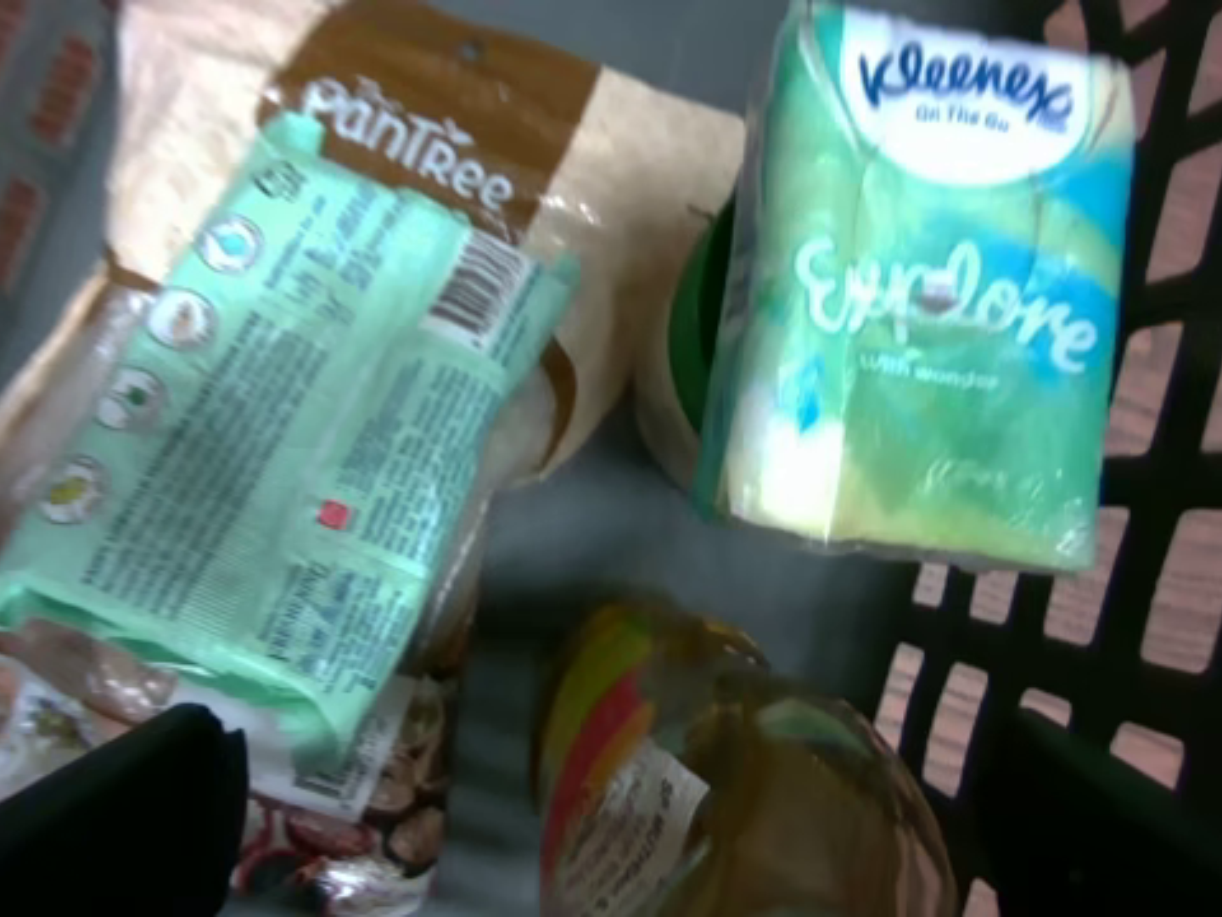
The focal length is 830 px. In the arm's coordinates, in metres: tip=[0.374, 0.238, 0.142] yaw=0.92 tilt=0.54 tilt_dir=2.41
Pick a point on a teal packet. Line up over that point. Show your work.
Teal packet: at (227, 538)
Spot straight below the gripper: (557, 630)
Offset right in the image ≈ -0.063 m
Offset up in the image ≈ 0.024 m
Image right, in the arm's axes = (cos(yaw), sin(yaw)) = (cos(0.92), sin(0.92)) = (0.606, 0.796)
Image up, in the arm's axes = (-sin(yaw), cos(yaw)) = (-0.796, 0.606)
Move = offset right · image right + offset up · image up = -0.063 · (0.606, 0.796) + 0.024 · (-0.796, 0.606) = (-0.057, -0.036) m
Target = tip + move = (0.374, 0.238) + (-0.057, -0.036) = (0.317, 0.202) m
Length of the move = √((-0.057)² + (-0.036)²) = 0.067 m
Lined up before moving (within 0.02 m)? 0.067 ≥ 0.02, so no
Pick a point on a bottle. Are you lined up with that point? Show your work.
Bottle: at (729, 798)
Spot straight below the gripper: (557, 630)
Offset right in the image ≈ 0.017 m
Offset up in the image ≈ -0.004 m
Image right, in the arm's axes = (cos(yaw), sin(yaw)) = (cos(0.92), sin(0.92)) = (0.606, 0.796)
Image up, in the arm's axes = (-sin(yaw), cos(yaw)) = (-0.796, 0.606)
Move = offset right · image right + offset up · image up = 0.017 · (0.606, 0.796) + (-0.004) · (-0.796, 0.606) = (0.013, 0.011) m
Target = tip + move = (0.374, 0.238) + (0.013, 0.011) = (0.387, 0.249) m
Length of the move = √(0.013² + 0.011²) = 0.017 m
Lined up (within 0.02 m)? 0.017 < 0.02, so yes
